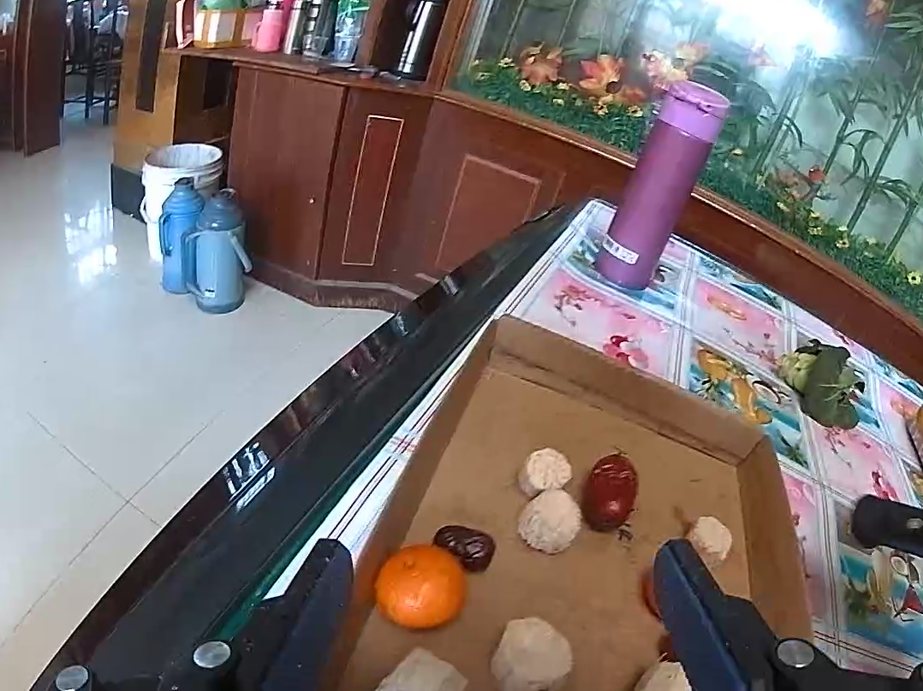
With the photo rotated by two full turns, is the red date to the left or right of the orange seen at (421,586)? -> right
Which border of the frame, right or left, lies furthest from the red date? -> left
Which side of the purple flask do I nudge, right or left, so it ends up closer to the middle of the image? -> right
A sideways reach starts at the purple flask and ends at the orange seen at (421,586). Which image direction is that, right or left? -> left
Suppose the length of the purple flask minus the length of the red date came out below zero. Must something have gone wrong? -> yes
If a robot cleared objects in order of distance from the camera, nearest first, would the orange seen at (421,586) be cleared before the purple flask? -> yes
